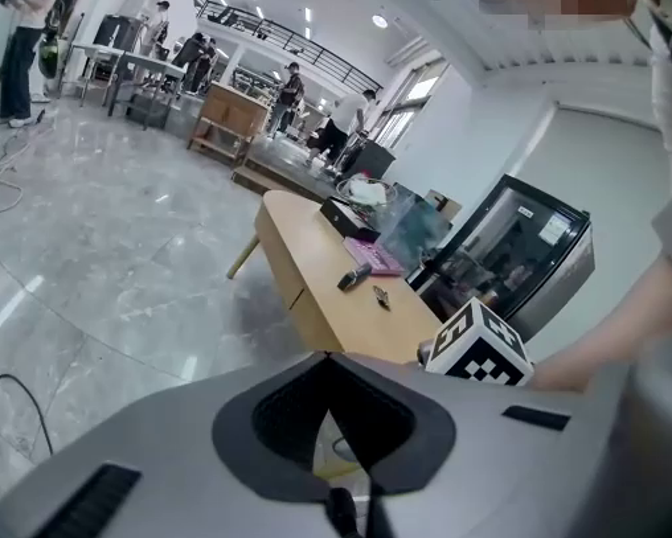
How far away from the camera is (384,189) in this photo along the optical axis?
170.8 centimetres

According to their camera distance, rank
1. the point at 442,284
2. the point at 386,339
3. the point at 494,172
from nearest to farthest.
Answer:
1. the point at 386,339
2. the point at 442,284
3. the point at 494,172

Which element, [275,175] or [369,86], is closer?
[275,175]

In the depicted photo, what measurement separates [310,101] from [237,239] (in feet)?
22.66

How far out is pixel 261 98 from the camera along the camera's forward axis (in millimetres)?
2552

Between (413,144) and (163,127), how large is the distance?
3.70m

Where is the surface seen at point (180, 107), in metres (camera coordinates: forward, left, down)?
(1.615, 1.930, -1.969)

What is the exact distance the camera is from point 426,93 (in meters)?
3.41

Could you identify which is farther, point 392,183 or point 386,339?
point 392,183

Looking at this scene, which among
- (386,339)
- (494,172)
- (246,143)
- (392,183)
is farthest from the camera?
(392,183)

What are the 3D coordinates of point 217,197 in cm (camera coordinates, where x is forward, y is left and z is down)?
(132.6, 90.5, -53.6)

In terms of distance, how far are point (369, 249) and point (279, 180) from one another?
1772 mm

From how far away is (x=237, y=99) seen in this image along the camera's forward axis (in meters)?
1.44

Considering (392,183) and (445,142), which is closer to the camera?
(445,142)

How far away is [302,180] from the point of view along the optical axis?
2.27m

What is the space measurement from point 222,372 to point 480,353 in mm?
716

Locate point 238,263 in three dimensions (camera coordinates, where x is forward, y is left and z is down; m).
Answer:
(0.846, 0.439, -0.020)

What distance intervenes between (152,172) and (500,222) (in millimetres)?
2089

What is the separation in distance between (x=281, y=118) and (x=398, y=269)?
417.2 cm

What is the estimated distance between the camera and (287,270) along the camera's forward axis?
19.56 inches

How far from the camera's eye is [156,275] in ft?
2.10

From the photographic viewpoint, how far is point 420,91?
3.72 metres

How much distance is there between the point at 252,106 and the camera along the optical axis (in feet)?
4.97
